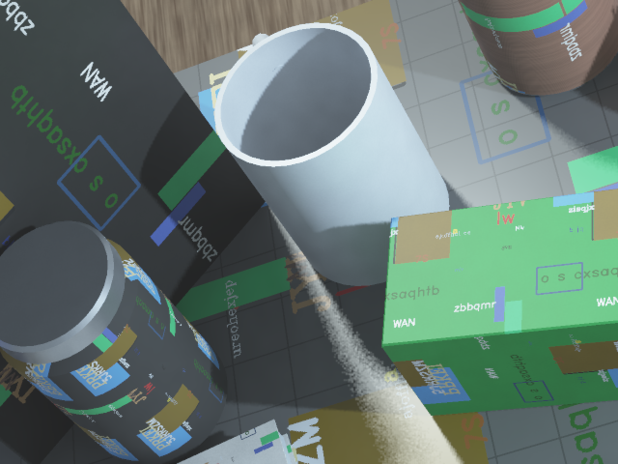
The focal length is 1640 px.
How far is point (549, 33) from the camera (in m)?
0.80
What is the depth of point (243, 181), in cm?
85.9
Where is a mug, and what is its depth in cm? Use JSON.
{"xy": [338, 180], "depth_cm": 75.4}
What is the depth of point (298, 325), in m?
0.83
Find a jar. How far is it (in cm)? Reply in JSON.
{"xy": [107, 345], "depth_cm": 72.8}
